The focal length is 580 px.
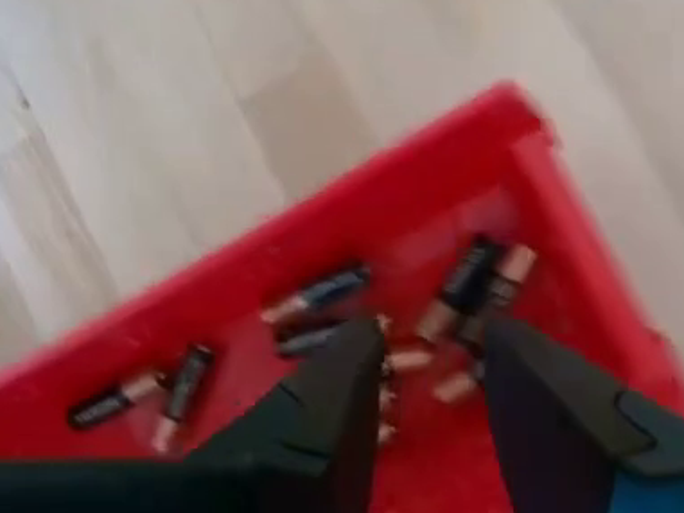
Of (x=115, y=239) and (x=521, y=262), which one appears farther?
(x=115, y=239)

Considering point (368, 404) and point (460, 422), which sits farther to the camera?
point (460, 422)

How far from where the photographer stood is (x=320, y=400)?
0.069 meters

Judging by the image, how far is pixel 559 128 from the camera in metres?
0.237

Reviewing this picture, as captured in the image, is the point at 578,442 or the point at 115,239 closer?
the point at 578,442

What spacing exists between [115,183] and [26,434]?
124 millimetres

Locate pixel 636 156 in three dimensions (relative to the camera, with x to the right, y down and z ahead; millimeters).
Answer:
(121, -41, 230)

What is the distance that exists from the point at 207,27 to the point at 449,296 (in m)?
0.167

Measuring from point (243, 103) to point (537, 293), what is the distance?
155mm

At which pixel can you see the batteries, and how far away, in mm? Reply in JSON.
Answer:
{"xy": [412, 356], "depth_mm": 242}

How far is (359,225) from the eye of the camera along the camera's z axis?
0.203 metres

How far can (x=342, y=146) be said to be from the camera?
25.8 centimetres

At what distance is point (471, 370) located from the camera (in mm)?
236

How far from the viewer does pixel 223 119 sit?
0.271m

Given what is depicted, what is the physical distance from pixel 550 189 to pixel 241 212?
13.9 centimetres

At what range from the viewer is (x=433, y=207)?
0.234 metres

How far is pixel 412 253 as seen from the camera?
0.248 m

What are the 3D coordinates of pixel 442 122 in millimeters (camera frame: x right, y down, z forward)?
(26, -34, 148)
